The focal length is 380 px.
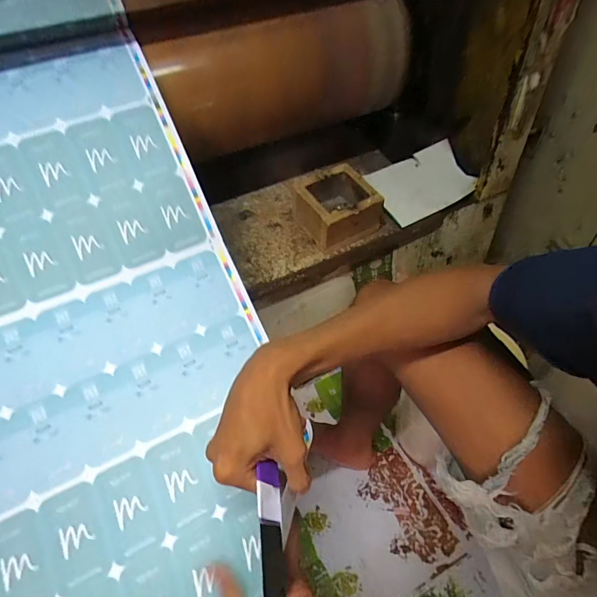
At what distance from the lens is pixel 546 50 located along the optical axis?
58.8 centimetres

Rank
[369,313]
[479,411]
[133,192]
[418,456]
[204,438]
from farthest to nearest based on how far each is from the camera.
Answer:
1. [418,456]
2. [133,192]
3. [204,438]
4. [479,411]
5. [369,313]

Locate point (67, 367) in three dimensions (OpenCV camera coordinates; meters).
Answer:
(-0.263, 0.078, 0.431)

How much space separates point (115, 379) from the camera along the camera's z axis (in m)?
0.436

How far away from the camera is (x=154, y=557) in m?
0.378

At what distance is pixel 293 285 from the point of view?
27.26 inches

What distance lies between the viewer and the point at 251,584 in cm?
33.9

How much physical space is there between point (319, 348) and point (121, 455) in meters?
0.268

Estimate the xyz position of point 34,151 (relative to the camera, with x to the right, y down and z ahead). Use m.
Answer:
(-0.318, -0.177, 0.456)

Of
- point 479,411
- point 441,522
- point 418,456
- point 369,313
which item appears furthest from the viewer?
point 418,456

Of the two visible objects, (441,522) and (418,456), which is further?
(418,456)

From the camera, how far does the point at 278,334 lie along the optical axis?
0.746 meters

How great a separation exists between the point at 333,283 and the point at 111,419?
45.8 cm

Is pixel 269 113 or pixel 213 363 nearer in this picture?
pixel 213 363

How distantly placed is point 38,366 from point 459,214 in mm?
759

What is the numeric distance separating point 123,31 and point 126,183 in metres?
0.206

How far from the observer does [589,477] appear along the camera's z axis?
1.170ft

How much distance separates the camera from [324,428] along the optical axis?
2.534ft

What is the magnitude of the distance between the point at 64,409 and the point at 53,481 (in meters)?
0.073

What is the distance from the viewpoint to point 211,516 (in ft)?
1.285

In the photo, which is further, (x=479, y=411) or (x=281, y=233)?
(x=281, y=233)

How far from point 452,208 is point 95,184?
64.0 cm

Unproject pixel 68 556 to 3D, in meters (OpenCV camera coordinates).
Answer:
(-0.230, 0.257, 0.378)
